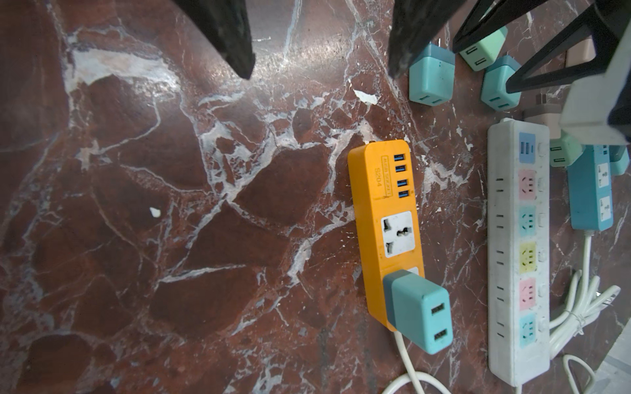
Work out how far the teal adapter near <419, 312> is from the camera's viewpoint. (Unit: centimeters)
15.7 centimeters
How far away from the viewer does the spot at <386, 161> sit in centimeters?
19.6 centimeters
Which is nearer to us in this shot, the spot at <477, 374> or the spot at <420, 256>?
the spot at <420, 256>
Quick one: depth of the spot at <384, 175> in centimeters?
19.5 centimeters
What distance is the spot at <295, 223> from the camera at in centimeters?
19.6 centimeters
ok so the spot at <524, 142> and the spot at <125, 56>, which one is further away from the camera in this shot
the spot at <524, 142>
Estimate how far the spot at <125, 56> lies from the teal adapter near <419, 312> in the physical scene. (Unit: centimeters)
26.2 centimeters
